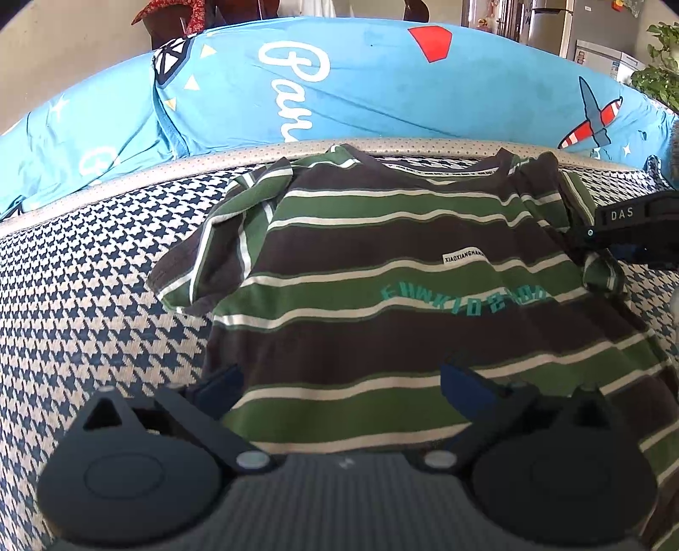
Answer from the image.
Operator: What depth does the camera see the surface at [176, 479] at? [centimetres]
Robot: 5.0
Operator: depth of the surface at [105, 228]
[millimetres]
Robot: 274
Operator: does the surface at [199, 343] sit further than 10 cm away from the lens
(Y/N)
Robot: Y.
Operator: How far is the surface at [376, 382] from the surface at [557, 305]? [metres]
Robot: 0.153
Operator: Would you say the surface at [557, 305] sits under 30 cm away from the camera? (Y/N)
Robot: Y.
